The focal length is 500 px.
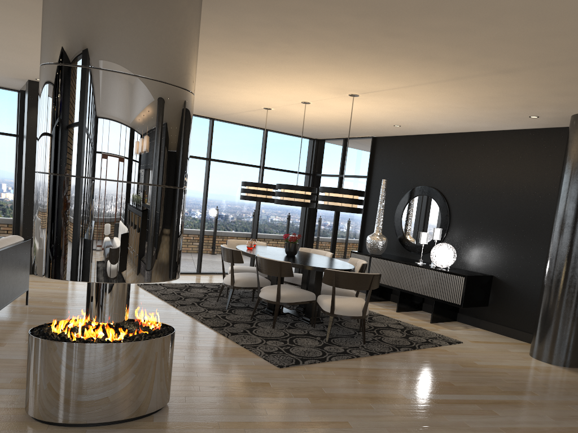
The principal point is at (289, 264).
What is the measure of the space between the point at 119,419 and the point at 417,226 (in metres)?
5.92

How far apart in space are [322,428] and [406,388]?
1.22 metres

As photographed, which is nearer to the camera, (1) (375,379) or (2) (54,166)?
(2) (54,166)

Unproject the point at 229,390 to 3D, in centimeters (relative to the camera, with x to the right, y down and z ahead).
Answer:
(-45, 97, 381)

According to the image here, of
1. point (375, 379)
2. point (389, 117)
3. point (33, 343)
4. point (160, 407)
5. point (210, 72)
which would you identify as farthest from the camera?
point (389, 117)

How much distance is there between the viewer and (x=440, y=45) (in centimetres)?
369

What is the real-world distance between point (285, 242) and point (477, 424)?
11.5ft

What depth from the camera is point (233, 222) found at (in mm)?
9178

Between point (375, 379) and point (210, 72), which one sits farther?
point (210, 72)

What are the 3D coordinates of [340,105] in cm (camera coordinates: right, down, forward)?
(65, -201, 632)

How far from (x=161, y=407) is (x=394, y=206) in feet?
19.5

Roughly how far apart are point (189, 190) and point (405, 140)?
3.71 meters

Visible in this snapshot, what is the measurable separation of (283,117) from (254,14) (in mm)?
4264

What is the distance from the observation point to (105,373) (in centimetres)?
297

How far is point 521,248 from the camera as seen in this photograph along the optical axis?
6516mm

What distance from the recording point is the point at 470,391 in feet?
14.3

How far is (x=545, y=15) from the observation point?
2.97 metres

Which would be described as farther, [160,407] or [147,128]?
[160,407]

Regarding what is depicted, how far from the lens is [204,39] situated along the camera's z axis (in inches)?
165

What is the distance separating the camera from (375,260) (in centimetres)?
782

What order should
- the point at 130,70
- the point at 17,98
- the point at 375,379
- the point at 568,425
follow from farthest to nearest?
the point at 17,98, the point at 375,379, the point at 568,425, the point at 130,70

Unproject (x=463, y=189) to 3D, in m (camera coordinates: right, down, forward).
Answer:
(2.53, -1.09, 7.24)

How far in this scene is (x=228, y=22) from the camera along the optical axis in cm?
370
